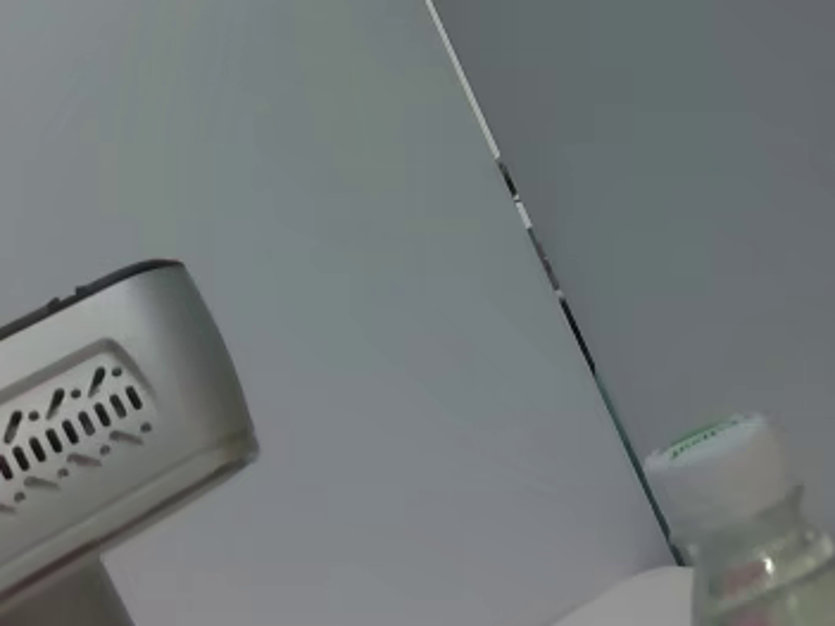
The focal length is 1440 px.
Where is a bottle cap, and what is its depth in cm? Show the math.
Position in the image: (724, 472)
Opposite edges: (660, 502), (781, 447)
Size in the image = sqrt((781 - 660)**2 + (502 - 447)**2) = 133 px
Actual size ~ 3.1 cm
Depth = focal length * actual size / size in the image = 1440 * 3.1 / 133 = 33.6 cm
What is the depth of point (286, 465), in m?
0.855
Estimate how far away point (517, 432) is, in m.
0.913
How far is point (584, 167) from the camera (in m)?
0.866
